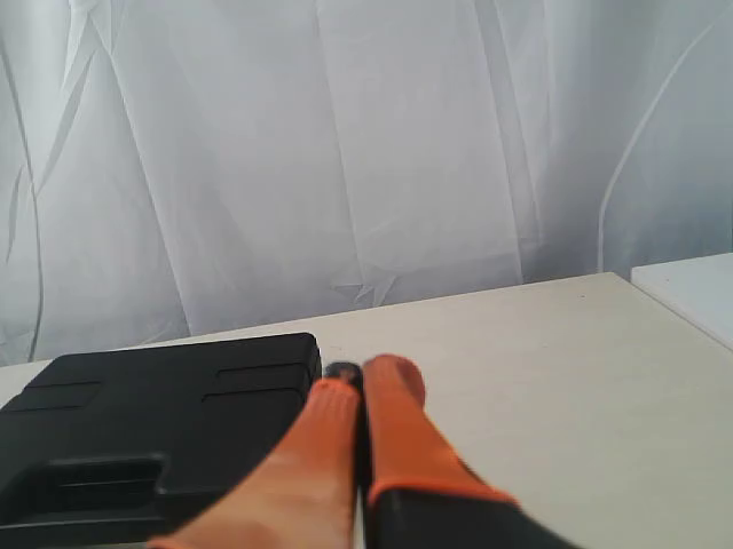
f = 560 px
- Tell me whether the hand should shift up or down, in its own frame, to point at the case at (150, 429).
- down
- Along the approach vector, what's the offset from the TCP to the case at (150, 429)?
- 26.4 cm
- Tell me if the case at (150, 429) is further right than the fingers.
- no
